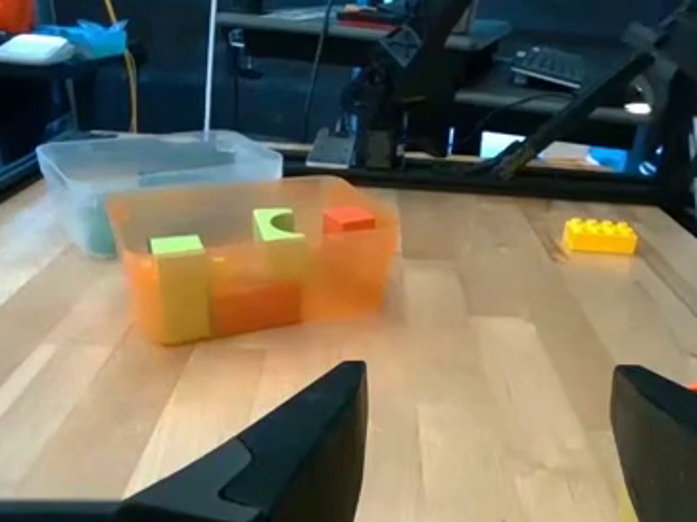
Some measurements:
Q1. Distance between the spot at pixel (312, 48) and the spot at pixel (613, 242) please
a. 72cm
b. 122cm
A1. a.

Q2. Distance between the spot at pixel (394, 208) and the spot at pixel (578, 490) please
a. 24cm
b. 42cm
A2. b.

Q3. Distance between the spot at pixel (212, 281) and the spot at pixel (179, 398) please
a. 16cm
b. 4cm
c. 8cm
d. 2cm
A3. c.

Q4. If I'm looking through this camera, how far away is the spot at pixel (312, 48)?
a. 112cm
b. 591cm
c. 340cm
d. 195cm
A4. a.

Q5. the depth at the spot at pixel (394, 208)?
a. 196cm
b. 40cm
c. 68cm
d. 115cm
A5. c.

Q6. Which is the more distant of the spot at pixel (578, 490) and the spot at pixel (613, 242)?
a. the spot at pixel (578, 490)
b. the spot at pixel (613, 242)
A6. b.

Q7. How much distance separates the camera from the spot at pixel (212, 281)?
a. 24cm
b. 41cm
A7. b.

